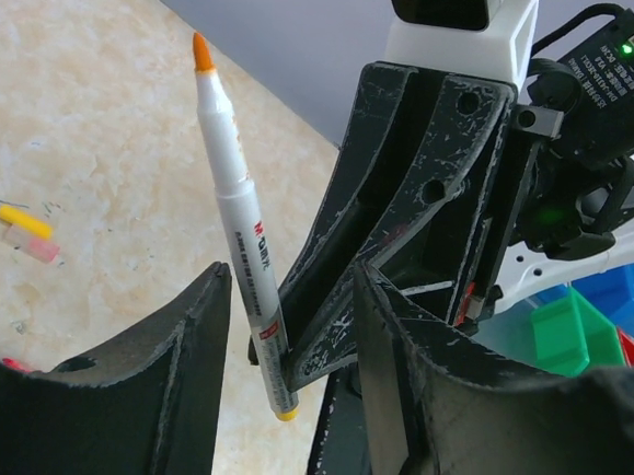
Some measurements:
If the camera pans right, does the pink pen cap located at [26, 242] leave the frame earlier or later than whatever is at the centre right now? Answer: Earlier
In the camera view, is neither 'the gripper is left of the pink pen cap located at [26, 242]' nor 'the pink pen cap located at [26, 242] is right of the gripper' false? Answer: No
